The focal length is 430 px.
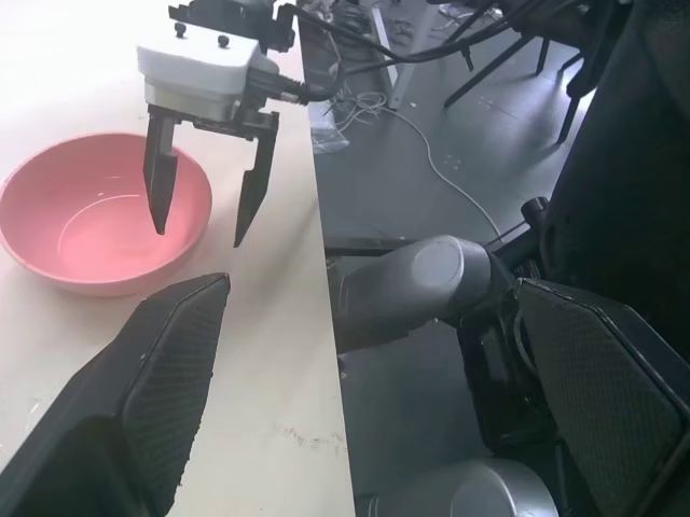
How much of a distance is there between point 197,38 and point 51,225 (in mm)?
194

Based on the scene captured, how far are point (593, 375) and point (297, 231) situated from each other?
0.992ft

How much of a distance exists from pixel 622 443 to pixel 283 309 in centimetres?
26.9

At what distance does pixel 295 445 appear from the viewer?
0.27 m

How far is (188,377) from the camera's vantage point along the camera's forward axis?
7.4 centimetres

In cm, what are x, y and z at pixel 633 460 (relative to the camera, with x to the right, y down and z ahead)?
(4.4, 3.0, 6.3)

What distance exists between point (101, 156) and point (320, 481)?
27.4 centimetres

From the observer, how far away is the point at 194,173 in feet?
1.01

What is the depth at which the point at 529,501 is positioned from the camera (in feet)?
1.12

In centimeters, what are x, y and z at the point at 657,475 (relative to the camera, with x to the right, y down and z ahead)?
(4.5, 3.1, 6.0)

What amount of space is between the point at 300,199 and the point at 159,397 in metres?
0.32

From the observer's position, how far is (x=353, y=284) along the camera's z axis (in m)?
0.52

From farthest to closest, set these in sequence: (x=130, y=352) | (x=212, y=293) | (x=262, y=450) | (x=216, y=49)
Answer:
(x=262, y=450) > (x=216, y=49) > (x=212, y=293) > (x=130, y=352)

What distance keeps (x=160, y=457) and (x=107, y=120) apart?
39.9 centimetres

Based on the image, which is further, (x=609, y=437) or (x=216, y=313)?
(x=216, y=313)

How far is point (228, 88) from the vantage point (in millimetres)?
194

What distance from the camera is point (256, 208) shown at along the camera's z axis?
294mm

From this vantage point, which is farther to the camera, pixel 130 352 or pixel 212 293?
pixel 212 293

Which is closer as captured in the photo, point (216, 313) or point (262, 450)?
point (216, 313)

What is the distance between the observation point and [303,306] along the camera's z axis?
323 mm

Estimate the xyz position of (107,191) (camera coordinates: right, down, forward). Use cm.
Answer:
(-18.1, -5.3, 32.2)

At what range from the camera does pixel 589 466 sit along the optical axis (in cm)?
7.2

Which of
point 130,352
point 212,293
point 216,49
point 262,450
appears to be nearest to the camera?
point 130,352
